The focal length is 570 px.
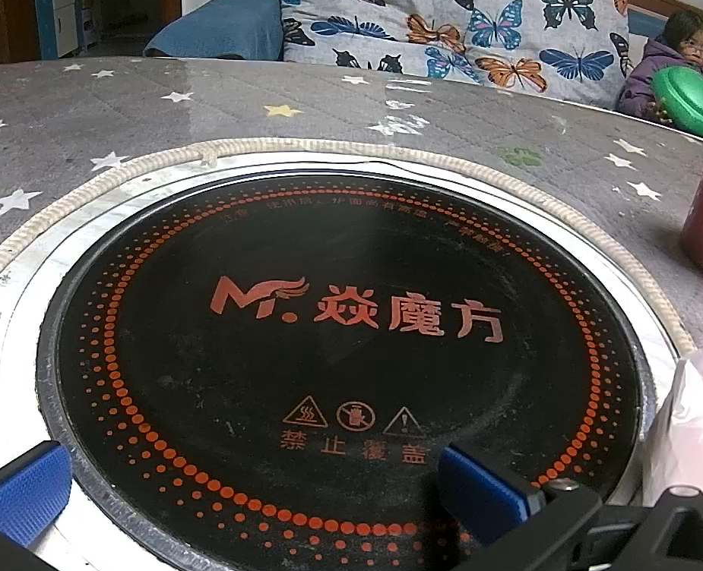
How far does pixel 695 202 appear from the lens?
28.2 cm

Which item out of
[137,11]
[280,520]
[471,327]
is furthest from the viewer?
[137,11]

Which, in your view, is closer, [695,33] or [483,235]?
[483,235]

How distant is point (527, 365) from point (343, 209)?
4.80 inches

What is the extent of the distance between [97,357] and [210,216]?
101mm

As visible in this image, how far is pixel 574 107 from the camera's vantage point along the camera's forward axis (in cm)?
48.4

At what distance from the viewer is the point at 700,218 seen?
0.275 metres

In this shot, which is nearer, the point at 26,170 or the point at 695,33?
the point at 26,170

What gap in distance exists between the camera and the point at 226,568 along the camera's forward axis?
127 mm

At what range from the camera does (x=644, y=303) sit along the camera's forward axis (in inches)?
9.64

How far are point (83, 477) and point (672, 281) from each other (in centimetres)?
28.0

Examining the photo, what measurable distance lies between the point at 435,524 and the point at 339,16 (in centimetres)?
169.0

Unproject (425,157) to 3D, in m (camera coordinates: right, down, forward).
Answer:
(0.046, -0.077, 0.336)

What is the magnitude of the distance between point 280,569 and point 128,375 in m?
0.085

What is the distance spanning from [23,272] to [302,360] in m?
0.127

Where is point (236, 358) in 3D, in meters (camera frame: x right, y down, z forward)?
(-0.039, 0.025, 0.188)

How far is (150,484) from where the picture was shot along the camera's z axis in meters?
0.143

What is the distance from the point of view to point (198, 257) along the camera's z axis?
234 millimetres

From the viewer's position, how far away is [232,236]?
0.250 m

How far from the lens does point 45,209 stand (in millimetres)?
248

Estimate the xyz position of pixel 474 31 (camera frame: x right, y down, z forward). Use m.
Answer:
(0.410, -0.789, 1.625)

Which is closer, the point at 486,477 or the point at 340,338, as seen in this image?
the point at 486,477

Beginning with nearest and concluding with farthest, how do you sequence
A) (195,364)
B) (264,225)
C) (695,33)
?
(195,364) < (264,225) < (695,33)
